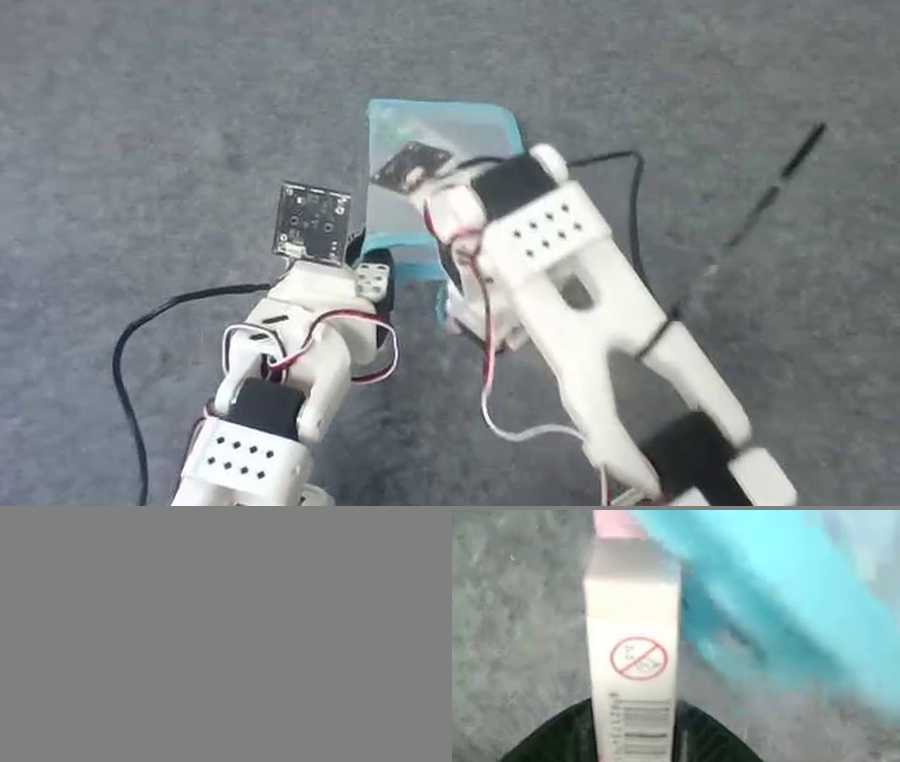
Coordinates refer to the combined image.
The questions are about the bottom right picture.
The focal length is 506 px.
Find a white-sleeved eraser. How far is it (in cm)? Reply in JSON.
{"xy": [633, 691], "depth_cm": 10.8}
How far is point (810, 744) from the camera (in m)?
0.23
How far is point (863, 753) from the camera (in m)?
0.23
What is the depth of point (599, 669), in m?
0.10
